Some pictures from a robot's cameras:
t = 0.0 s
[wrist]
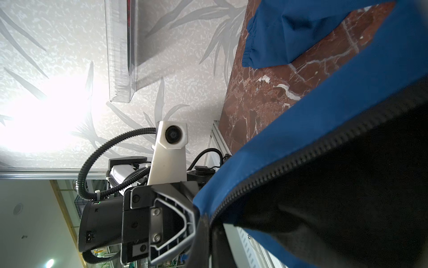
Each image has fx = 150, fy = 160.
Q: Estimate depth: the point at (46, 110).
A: 0.547 metres
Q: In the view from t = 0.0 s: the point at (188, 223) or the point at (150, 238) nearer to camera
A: the point at (188, 223)
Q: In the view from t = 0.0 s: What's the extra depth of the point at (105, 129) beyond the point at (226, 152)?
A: 0.084 metres
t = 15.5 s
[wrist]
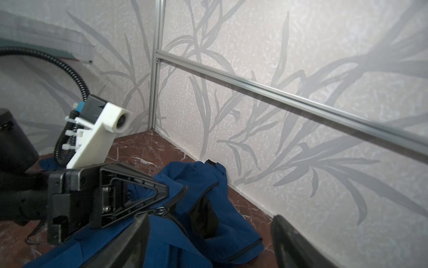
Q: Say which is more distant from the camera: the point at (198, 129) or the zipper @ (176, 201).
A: the point at (198, 129)
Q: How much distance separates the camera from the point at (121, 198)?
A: 0.191 metres
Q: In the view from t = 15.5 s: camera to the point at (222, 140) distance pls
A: 0.663 metres
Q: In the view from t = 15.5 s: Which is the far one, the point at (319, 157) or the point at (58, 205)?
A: the point at (319, 157)
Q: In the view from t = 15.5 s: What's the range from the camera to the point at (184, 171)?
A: 0.535 metres
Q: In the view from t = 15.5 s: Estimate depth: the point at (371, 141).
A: 0.386 metres
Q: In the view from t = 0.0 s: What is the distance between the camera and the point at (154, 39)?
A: 0.514 metres
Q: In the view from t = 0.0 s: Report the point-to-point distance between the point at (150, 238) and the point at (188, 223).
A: 0.063 metres
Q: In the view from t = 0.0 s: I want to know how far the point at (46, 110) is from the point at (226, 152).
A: 0.673 metres
